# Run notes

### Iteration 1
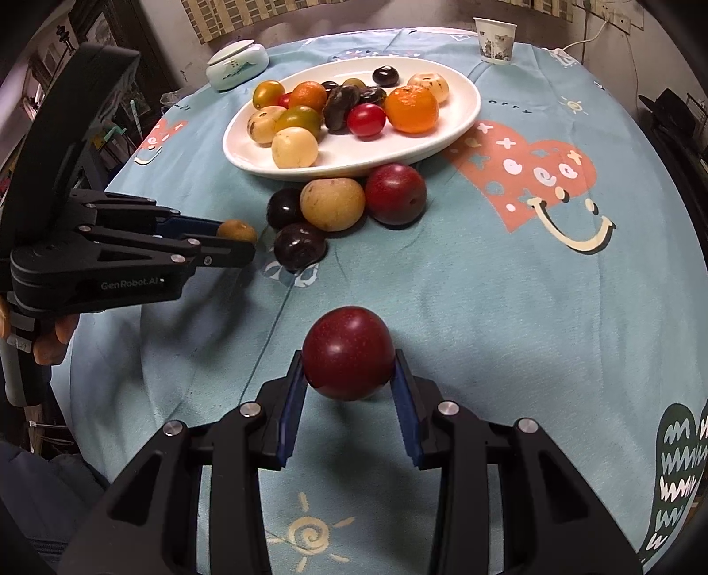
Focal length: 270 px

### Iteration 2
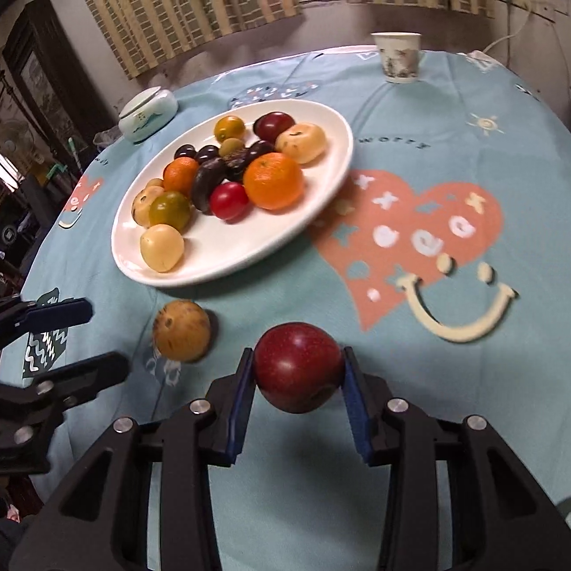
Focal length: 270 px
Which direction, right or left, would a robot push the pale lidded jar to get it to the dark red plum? Right.
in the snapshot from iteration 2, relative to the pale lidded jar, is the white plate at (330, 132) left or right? Right.
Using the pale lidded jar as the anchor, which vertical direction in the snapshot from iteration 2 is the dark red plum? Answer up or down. Down.
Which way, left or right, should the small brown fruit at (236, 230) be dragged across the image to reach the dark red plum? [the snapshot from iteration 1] Right.
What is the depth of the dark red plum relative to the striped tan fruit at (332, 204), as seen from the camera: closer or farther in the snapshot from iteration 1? Closer.
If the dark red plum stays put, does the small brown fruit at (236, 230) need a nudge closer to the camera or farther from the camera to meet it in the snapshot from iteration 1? Closer.
